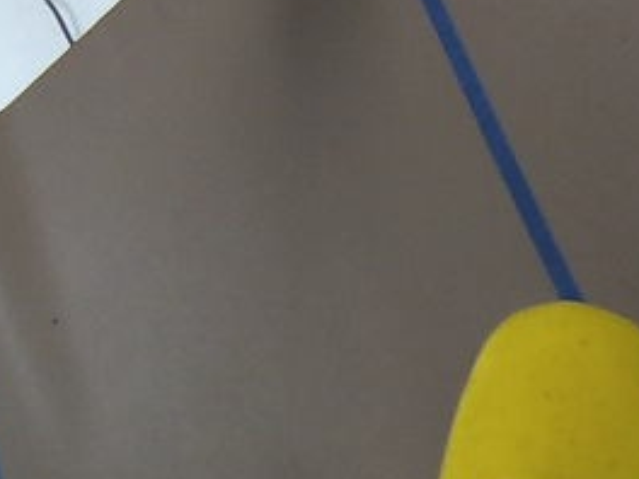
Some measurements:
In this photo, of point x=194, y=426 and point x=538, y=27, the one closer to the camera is point x=538, y=27.
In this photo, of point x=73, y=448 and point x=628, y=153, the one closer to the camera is point x=628, y=153.
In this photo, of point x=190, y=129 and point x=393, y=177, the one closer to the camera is point x=393, y=177.
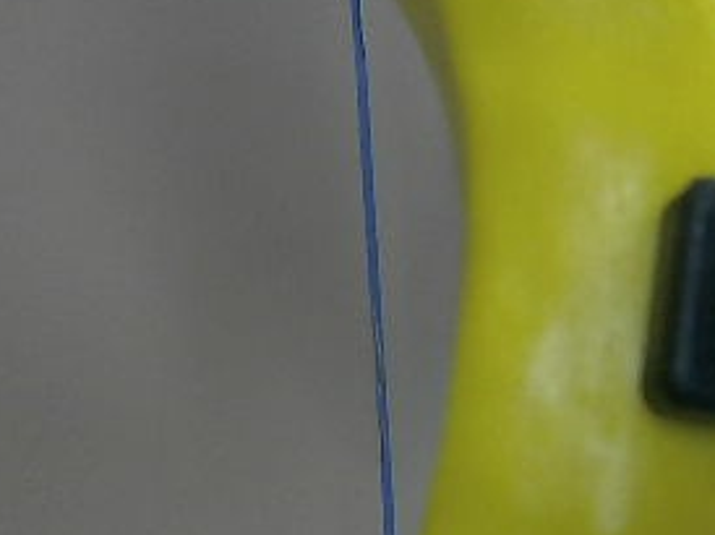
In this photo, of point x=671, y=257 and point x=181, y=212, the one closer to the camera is point x=671, y=257.
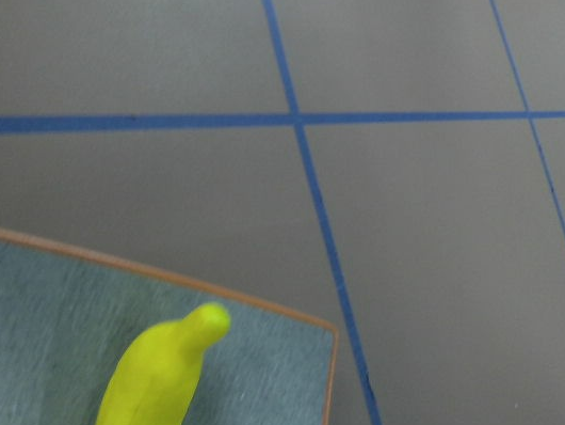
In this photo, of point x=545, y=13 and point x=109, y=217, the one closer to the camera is point x=109, y=217.
